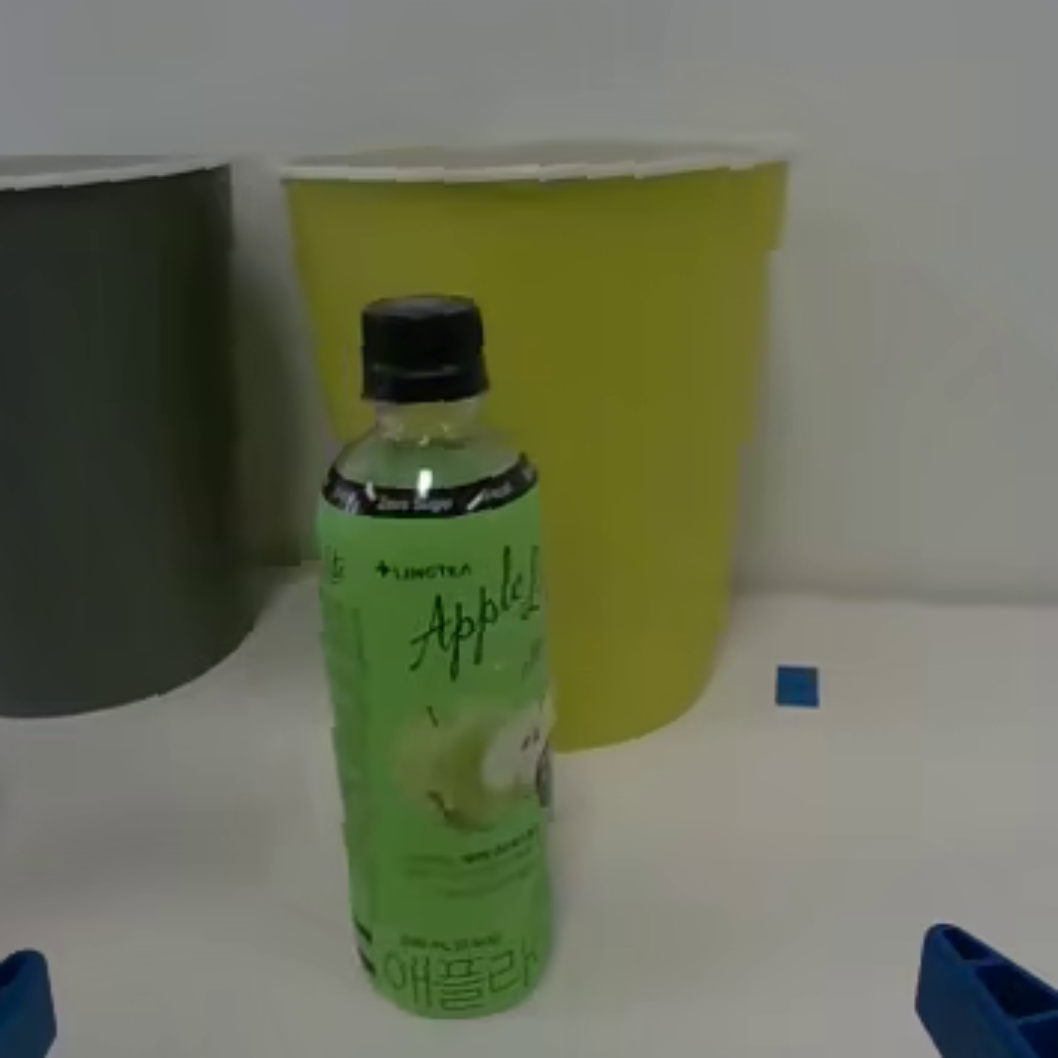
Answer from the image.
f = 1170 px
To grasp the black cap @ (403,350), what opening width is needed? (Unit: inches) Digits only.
1.1
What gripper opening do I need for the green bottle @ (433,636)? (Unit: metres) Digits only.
0.057
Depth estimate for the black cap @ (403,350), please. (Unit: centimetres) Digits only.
28.0
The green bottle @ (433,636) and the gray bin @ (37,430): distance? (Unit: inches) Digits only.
10.3
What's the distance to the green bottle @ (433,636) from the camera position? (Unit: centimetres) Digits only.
29.4
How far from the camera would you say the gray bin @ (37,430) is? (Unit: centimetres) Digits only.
47.4
